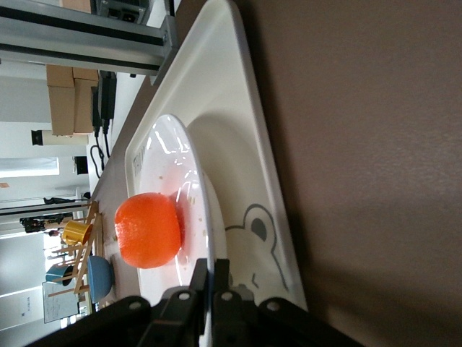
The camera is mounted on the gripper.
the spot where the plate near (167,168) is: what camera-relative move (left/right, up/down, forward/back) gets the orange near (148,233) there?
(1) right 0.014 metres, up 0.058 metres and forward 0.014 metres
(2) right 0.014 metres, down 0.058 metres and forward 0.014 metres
(1) right 0.014 metres, up 0.058 metres and forward 0.014 metres
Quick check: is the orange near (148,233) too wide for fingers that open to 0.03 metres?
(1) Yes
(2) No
(1) Yes
